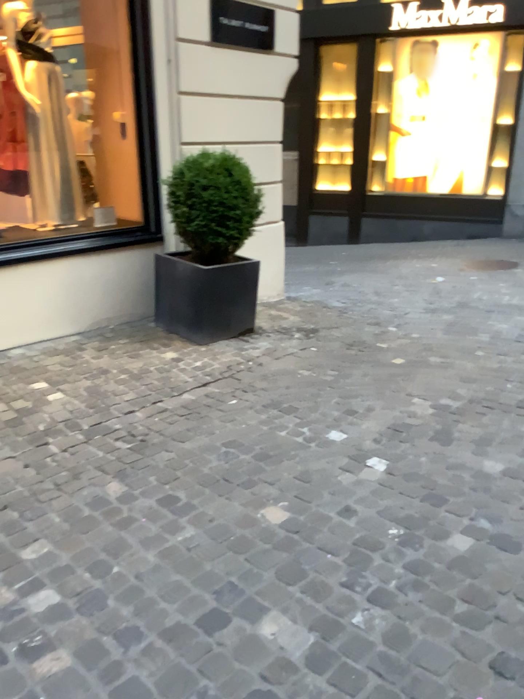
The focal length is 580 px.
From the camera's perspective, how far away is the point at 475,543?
200 centimetres

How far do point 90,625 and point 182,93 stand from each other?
413 centimetres

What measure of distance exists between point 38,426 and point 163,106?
2770mm

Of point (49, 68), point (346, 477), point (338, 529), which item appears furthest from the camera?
point (49, 68)

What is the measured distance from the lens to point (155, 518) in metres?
2.21

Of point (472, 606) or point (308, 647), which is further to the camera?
point (472, 606)

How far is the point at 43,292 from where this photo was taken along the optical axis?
13.6ft

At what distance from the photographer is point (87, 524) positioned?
219 cm

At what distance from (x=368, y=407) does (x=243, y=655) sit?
73.8 inches

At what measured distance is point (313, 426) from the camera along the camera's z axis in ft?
9.88

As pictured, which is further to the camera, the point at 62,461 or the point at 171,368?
the point at 171,368

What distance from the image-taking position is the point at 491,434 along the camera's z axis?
2840 millimetres

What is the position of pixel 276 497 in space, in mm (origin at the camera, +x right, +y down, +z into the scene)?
(60, 630, 2342)

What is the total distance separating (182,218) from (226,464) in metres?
2.19

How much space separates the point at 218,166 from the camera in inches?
167

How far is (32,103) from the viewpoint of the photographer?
4230 mm

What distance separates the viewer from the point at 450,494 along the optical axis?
2318 millimetres

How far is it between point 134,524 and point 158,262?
2.56 meters

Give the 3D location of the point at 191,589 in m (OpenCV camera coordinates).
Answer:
(-0.22, 0.78, 1.82)

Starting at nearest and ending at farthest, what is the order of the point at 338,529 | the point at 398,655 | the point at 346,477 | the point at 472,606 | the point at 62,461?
the point at 398,655 < the point at 472,606 < the point at 338,529 < the point at 346,477 < the point at 62,461

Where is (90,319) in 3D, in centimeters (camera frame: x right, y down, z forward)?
(-133, -17, 449)

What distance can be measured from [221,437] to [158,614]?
1.24 meters
